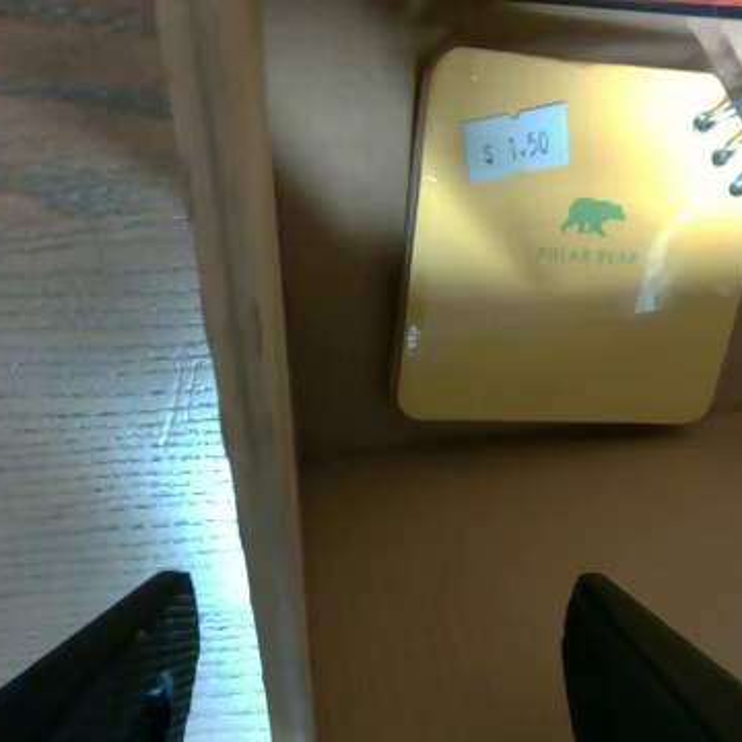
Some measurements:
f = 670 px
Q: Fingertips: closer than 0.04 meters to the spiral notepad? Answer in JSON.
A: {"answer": false}
